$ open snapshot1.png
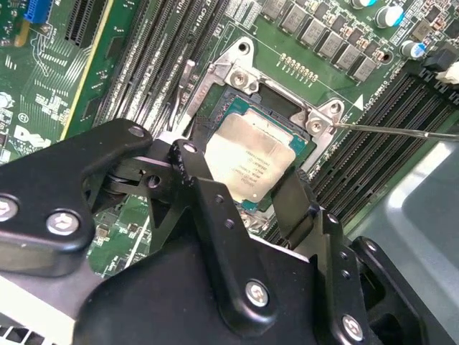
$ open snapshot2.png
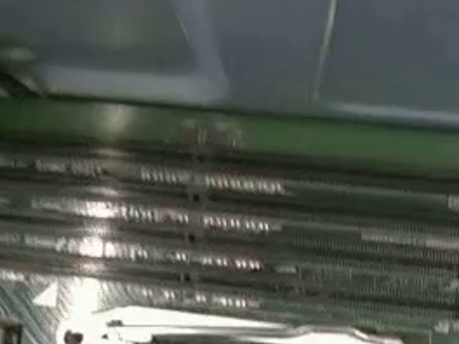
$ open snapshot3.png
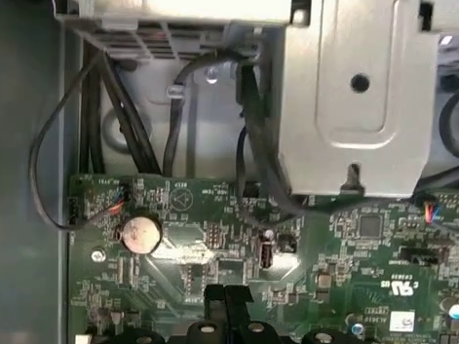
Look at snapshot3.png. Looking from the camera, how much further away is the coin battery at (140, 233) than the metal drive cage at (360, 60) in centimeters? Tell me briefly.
Approximately 8.1 cm.
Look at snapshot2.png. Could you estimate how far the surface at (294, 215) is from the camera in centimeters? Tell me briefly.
17.7 cm, roughly.
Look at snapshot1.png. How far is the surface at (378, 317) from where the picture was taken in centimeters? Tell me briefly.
Somewhere near 9.4 cm.
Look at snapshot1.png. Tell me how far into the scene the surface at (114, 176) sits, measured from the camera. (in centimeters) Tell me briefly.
Roughly 10.1 cm from the viewpoint.
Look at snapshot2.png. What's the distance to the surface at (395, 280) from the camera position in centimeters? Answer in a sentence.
The camera is 17.2 cm from the surface at (395, 280).
